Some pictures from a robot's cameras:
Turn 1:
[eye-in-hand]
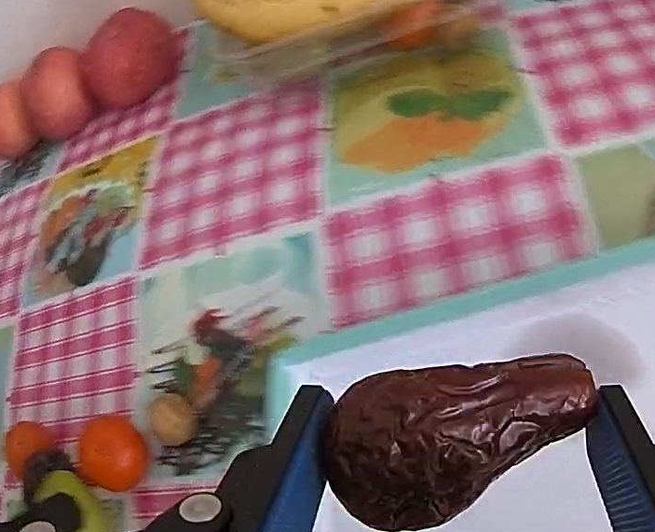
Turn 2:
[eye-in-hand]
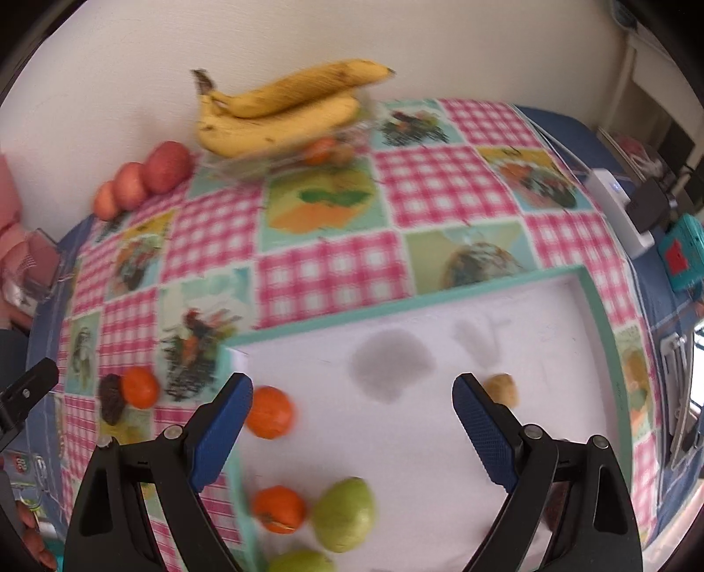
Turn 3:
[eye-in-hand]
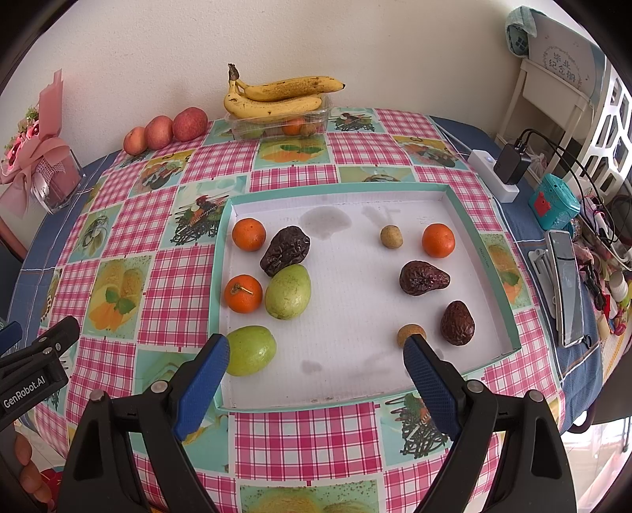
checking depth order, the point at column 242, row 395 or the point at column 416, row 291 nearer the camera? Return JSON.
{"result": "point at column 242, row 395"}
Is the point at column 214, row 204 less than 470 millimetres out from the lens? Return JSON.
{"result": true}
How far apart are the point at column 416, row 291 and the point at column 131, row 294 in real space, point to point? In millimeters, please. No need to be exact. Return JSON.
{"result_mm": 326}
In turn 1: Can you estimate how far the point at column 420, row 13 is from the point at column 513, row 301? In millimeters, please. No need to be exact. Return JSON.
{"result_mm": 174}
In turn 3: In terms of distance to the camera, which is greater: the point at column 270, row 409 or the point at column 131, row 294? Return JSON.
{"result": "point at column 131, row 294"}
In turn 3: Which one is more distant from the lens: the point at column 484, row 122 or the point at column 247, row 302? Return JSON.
{"result": "point at column 484, row 122"}
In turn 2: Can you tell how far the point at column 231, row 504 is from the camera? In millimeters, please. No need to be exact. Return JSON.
{"result_mm": 153}
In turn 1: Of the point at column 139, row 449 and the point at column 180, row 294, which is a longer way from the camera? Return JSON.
{"result": "point at column 180, row 294"}
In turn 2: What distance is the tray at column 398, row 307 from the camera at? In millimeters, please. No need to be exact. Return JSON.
{"result_mm": 174}
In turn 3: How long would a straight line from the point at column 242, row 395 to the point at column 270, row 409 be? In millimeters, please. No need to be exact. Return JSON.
{"result_mm": 41}
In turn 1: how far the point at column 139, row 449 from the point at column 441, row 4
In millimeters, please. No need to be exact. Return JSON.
{"result_mm": 279}
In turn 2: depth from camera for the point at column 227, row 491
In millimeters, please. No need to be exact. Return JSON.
{"result_mm": 158}
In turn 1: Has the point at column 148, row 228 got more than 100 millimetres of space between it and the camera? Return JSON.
{"result": true}
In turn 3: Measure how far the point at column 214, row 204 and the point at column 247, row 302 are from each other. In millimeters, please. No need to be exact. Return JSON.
{"result_mm": 175}
